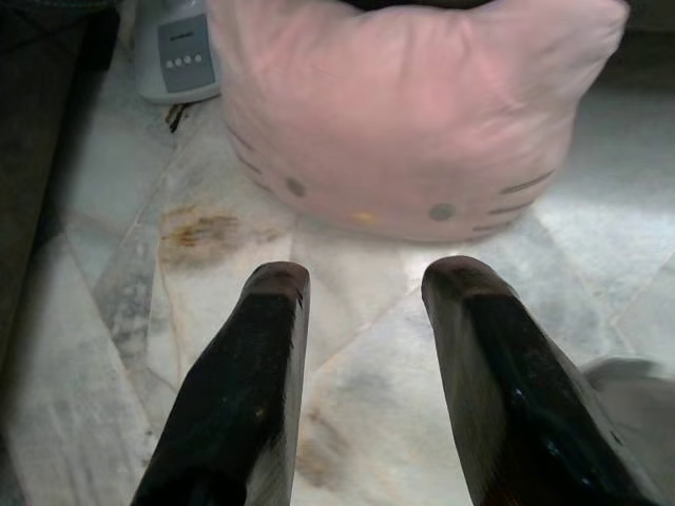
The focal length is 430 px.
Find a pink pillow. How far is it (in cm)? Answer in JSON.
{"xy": [421, 111], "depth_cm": 40.9}
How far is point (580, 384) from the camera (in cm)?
5.9
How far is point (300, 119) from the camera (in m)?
0.445
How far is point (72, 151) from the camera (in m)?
0.866
